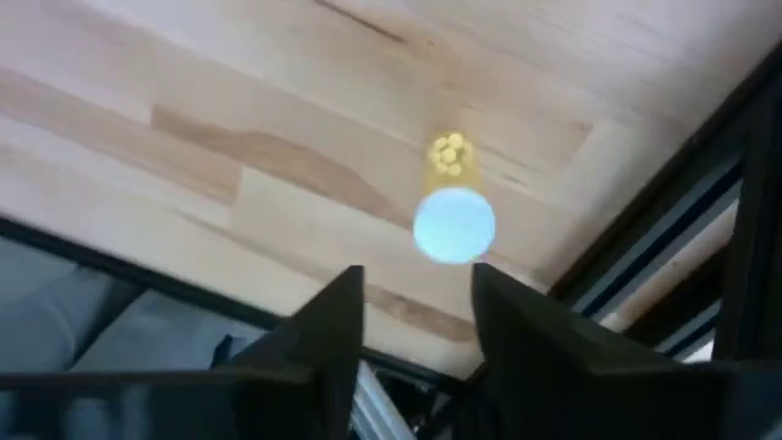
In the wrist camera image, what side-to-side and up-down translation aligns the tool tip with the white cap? right 1.2 cm and up 1.0 cm
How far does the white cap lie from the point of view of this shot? roughly 13.5 cm
